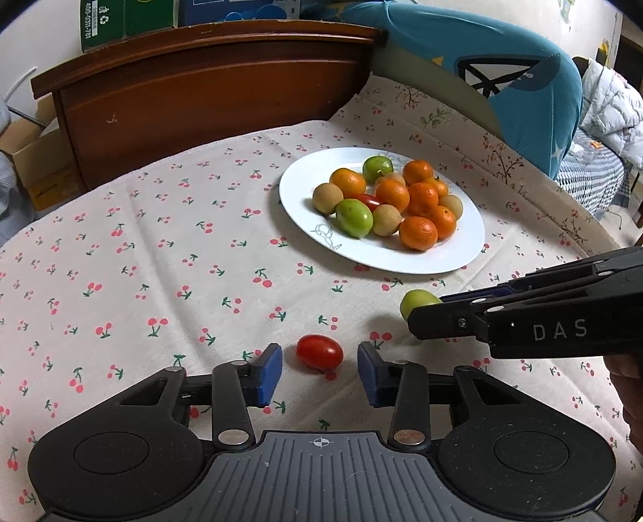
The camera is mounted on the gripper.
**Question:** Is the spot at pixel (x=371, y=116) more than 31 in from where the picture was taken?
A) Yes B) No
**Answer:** B

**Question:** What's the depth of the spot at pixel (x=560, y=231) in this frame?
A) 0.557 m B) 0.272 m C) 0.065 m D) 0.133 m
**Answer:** B

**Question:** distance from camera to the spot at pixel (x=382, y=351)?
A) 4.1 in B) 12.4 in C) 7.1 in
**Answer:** C

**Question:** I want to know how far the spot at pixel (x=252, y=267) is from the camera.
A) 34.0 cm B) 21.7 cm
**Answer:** B

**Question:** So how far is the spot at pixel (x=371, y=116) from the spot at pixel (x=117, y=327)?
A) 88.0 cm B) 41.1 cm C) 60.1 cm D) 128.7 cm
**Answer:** B

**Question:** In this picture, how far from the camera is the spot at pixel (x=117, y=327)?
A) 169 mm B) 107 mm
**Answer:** A

